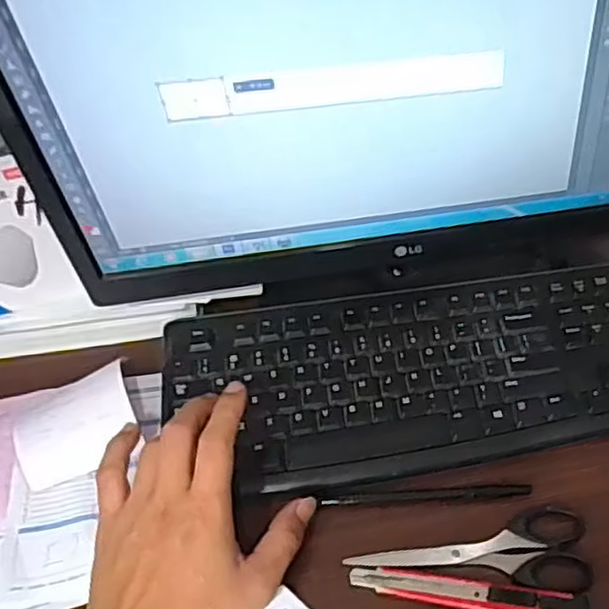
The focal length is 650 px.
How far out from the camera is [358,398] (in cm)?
46.5

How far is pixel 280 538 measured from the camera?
0.397 m

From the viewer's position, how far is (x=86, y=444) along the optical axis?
48.2cm

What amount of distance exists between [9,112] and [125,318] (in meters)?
0.196

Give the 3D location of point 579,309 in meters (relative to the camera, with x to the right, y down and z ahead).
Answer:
(0.218, 0.004, 0.484)

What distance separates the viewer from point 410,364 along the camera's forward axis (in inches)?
18.68

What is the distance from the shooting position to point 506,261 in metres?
0.562

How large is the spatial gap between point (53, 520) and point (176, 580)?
0.431ft

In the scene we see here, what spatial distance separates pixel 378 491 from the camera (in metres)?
0.432

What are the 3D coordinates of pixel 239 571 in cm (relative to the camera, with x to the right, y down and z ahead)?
(-3.5, 15.6, 37.8)

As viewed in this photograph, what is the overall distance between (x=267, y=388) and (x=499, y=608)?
0.220m

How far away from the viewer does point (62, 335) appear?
574 mm

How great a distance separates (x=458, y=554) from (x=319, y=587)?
3.52 inches

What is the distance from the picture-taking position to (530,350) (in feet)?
1.528

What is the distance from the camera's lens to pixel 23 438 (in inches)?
18.93

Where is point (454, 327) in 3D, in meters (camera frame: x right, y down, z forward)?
(0.117, 0.019, 0.490)

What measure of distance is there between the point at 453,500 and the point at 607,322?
18.9 cm
